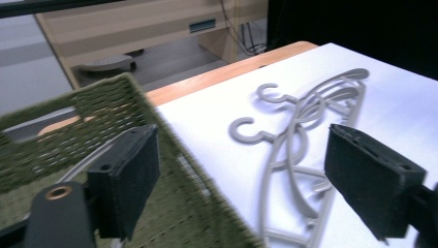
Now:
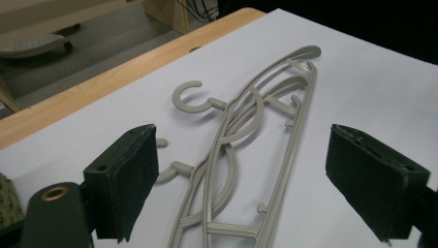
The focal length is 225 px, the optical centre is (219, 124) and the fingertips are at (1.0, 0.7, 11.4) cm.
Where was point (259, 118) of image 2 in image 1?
[322, 112]
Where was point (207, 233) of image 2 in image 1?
[292, 170]
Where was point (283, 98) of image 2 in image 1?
[339, 102]
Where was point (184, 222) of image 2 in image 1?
[272, 165]
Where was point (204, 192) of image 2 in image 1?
[286, 148]
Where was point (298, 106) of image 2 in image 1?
[351, 108]
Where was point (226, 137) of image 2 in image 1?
[299, 119]
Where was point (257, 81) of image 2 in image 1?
[319, 88]
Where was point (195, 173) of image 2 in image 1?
[277, 139]
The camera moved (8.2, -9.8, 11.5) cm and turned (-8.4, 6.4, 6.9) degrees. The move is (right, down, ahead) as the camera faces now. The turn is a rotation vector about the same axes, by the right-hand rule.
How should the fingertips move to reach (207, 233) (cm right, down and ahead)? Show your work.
In image 1: (292, 170)
Lens distortion: small
With the camera's turn undone = (292, 170) rotated by (8.4, -6.4, -6.9) degrees = (267, 128)
Shift in y = 128 − 233 = -105 px
Pixels from centre = 128 − 124 = 4 px
Depth = (focal length × move down − pixels from centre × move ahead) / shift = (225 × (-9.8) − 4 × 11.5) / (-105) = (-2205 − 46) / (-105) = -2251 / (-105) = 21.4 cm
Right of the camera = (x − centre x) × depth / focal length = (207 − 219) × 21.4 / 225 = -1.1 cm
Down from the camera = (y − centre y) × depth / focal length = (233 − 124) × 21.4 / 225 = 10.4 cm
From the fingertips = (right, down, depth) − fingertips = (-1.1, 10.4, 21.4) − (1.0, 0.7, 11.4) = (-2.1, 9.7, 10.0) cm
Would closing now pinch that exact spot? no
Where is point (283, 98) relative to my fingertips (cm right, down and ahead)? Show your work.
In image 1: (339, 102)
Lens distortion: small
With the camera's turn undone = (339, 102) rotated by (8.4, -6.4, -6.9) degrees = (306, 57)
Shift in y = 57 − 98 = -41 px
Pixels from centre = 57 − 124 = -67 px
Depth = (focal length × move down − pixels from centre × move ahead) / shift = (225 × (-9.8) − (-67) × 11.5) / (-41) = (-2205 − (-770.5)) / (-41) = -1434.5 / (-41) = 35.0 cm
Right of the camera ≈ 10.0 cm
Down from the camera ≈ -3.9 cm
From the fingertips = (right, down, depth) − fingertips = (10.0, -3.9, 35.0) − (1.0, 0.7, 11.4) = (9.0, -4.6, 23.6) cm
Would closing now pinch that exact spot? no
